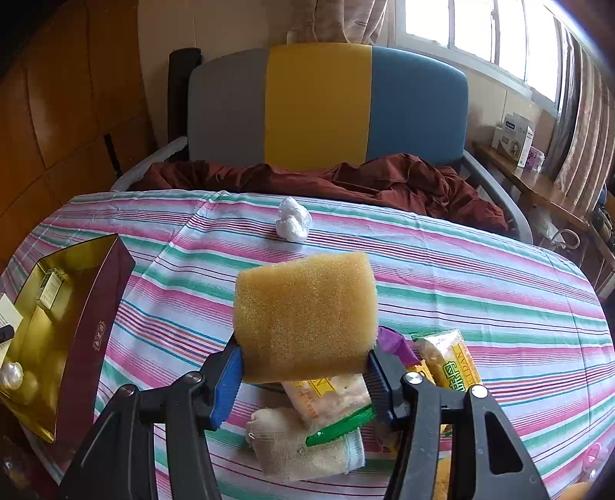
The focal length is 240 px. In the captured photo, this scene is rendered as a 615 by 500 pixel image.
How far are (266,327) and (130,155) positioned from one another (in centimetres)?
142.2

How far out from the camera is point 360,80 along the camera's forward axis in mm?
593

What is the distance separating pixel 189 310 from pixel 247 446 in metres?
0.149

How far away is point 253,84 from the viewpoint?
0.663 m

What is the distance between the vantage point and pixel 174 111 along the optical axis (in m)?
0.806

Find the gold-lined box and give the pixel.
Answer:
(92,338)

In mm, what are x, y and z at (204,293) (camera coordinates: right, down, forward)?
(-107, 27, 243)

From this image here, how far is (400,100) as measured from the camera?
0.598 m

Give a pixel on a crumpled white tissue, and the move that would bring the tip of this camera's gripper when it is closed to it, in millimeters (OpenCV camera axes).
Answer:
[293, 219], offset (-12, -97, 154)

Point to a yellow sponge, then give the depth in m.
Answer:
[303, 315], 0.099 m

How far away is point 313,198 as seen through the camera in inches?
14.75

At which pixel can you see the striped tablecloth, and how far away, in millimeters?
[461, 269], 268 millimeters

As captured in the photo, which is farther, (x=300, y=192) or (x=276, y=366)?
(x=300, y=192)

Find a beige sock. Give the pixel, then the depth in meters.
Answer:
(308,450), 0.113 meters

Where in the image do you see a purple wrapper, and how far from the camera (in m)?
[395,343], 0.158 m

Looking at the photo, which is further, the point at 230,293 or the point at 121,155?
the point at 121,155

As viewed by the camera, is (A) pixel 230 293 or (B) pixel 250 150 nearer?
(A) pixel 230 293

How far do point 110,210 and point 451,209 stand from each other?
0.807m

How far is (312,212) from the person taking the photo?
1.130ft

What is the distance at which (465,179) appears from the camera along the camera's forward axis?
0.649 metres

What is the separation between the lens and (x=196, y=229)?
1.082 feet

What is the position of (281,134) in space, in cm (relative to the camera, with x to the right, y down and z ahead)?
(-7.4, -48.6, 76.0)

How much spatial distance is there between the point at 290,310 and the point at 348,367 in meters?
0.036
